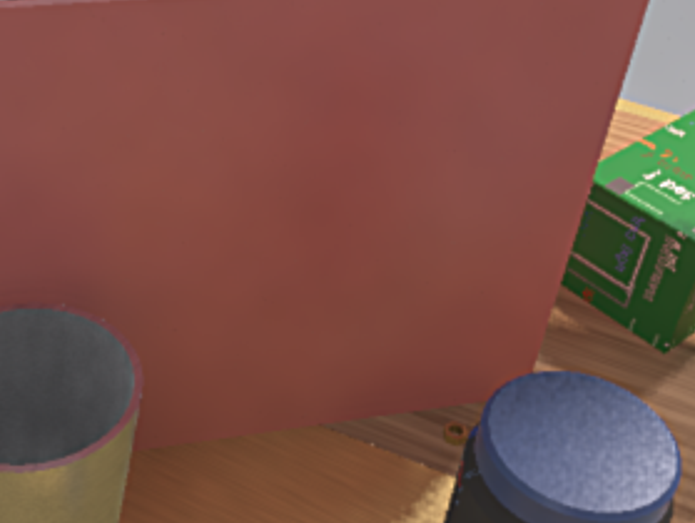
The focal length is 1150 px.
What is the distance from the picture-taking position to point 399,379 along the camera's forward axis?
1.717 feet

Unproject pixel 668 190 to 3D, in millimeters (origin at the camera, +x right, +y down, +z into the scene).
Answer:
(155, -35, 581)

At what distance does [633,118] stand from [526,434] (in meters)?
0.427

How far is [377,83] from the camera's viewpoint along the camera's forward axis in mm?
413

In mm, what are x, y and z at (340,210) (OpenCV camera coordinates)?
(-3, -20, 446)

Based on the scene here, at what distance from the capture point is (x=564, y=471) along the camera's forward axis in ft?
1.217

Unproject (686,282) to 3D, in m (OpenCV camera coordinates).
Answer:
(0.158, 0.010, 0.564)

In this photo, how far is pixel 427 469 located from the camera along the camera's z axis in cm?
51.6

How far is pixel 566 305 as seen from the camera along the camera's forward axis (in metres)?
0.612

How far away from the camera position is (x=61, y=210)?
405 mm

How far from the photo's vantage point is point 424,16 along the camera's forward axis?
0.401 meters

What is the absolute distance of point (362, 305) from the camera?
1.589ft

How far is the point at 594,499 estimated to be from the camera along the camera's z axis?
0.364 meters
